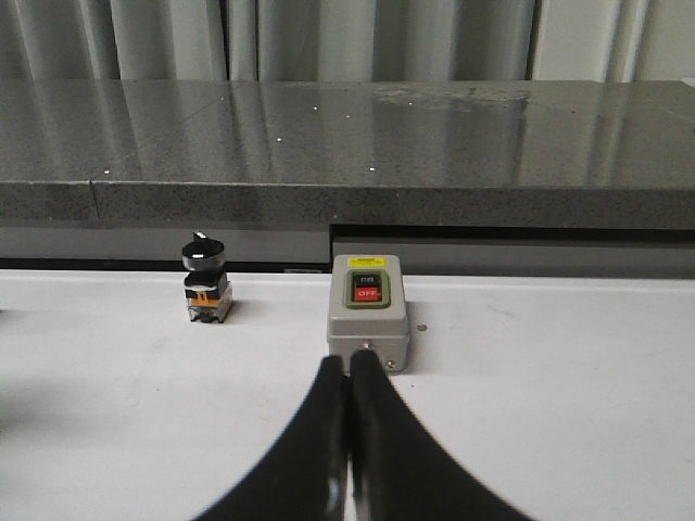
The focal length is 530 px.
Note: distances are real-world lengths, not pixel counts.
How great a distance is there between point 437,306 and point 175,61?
2.778 feet

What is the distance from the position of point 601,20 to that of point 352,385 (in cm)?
110.4

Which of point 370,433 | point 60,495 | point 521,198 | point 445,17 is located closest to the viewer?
point 370,433

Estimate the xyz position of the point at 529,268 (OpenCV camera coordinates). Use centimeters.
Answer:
(18.2, 2.0, 52.8)

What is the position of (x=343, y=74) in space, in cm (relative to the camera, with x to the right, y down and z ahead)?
(-0.1, -35.8, 110.5)

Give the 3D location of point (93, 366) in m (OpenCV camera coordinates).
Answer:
(-0.191, 0.090, 0.411)

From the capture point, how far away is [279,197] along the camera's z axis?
0.495m

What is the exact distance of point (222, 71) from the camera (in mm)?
1078

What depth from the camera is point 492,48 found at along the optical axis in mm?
1066

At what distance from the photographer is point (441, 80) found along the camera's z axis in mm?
1093

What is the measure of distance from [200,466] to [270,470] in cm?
28.4

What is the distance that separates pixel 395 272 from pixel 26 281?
1.207 ft

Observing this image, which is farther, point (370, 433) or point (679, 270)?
point (679, 270)

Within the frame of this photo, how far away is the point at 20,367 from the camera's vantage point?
0.411 meters

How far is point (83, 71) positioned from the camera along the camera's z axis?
1125 millimetres

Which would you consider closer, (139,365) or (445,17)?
(139,365)

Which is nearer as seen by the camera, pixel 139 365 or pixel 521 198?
pixel 139 365

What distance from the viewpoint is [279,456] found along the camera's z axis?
0.245 feet

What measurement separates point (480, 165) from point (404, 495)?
506mm

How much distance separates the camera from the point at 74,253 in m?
0.551

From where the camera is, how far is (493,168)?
52.8 cm

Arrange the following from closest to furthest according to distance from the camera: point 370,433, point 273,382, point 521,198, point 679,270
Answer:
point 370,433, point 273,382, point 521,198, point 679,270

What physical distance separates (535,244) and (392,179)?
0.499 feet
